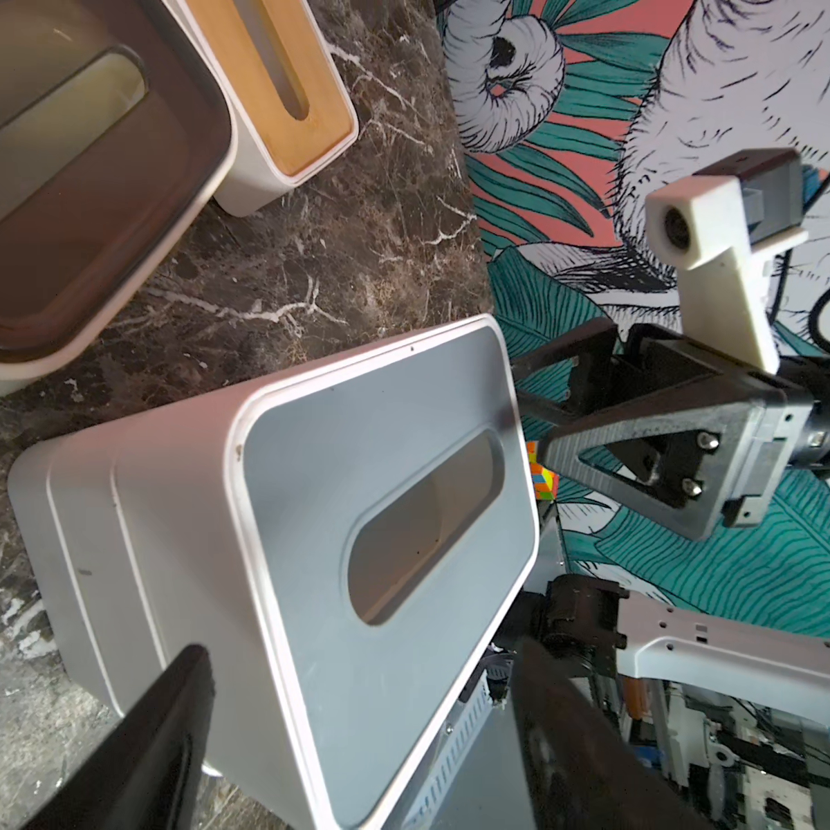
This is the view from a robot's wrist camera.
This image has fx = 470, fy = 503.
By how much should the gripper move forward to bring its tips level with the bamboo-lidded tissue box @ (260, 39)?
0.311 m
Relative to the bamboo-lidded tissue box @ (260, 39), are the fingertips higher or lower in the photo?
lower
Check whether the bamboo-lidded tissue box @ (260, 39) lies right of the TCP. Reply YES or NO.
NO
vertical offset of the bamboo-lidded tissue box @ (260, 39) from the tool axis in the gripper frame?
up 0.149 m
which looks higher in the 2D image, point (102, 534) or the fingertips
point (102, 534)
